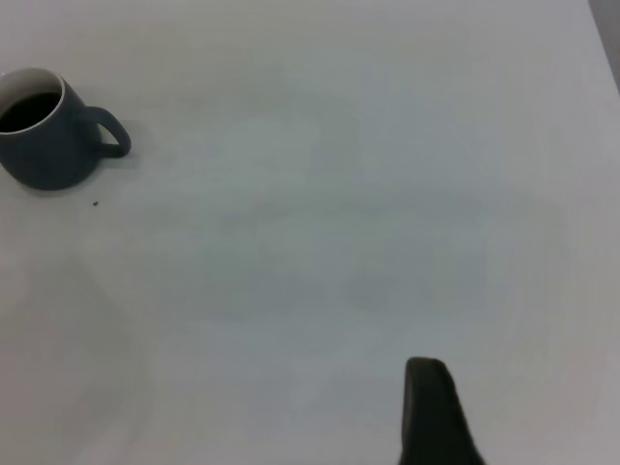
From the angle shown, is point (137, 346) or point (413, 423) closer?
point (413, 423)

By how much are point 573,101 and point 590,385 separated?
0.968ft

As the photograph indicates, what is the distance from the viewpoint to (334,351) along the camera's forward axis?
48.0 centimetres

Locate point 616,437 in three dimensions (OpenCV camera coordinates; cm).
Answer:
(23.0, 14.8, 43.7)

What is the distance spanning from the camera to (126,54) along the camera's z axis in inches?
25.84

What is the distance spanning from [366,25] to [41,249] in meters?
0.42

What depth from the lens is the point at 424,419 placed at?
3.86 inches

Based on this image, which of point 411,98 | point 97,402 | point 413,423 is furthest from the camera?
point 411,98

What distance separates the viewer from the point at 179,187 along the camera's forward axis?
571 mm

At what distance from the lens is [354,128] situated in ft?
1.95

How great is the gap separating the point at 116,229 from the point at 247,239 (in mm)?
124

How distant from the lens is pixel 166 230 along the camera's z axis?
0.55 m

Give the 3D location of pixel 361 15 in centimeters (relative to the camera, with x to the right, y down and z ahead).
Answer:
(6.5, -25.4, 67.6)

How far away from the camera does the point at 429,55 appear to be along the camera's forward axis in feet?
2.10

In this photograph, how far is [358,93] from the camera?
2.023 feet

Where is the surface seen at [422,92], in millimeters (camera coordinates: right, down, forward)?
(123, -151, 614)

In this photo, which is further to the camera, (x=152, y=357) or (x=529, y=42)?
(x=529, y=42)

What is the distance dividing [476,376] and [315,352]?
5.01 inches

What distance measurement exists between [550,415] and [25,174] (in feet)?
1.59

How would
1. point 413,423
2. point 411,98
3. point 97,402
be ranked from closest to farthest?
point 413,423 < point 97,402 < point 411,98

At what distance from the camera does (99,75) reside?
641mm

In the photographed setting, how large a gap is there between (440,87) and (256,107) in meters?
0.19

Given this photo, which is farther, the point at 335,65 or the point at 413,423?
the point at 335,65
